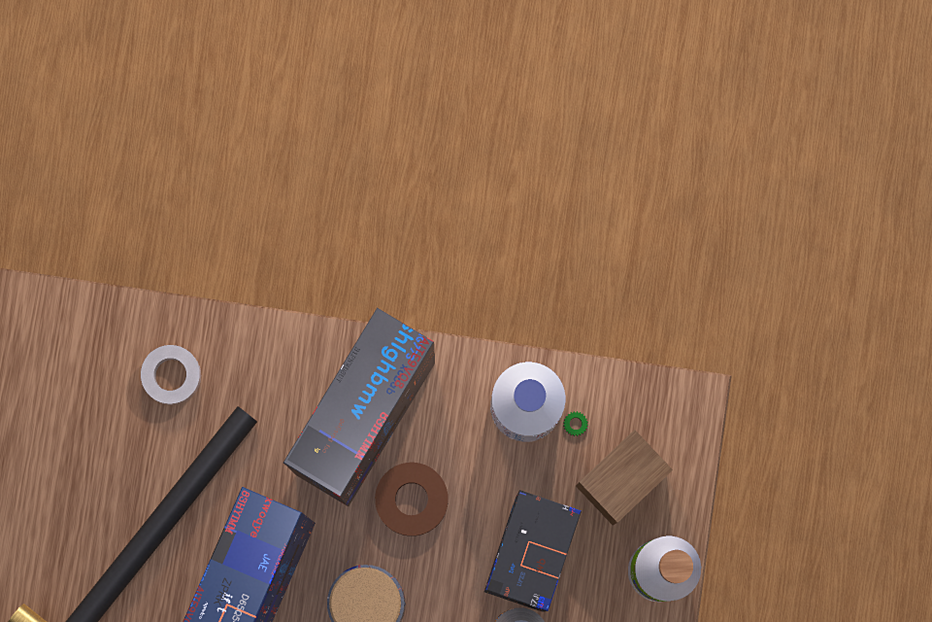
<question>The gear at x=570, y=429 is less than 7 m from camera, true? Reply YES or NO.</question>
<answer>YES</answer>
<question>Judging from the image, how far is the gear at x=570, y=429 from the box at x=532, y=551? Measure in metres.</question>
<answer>0.21 m</answer>
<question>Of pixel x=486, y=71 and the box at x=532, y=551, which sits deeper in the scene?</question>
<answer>pixel x=486, y=71</answer>
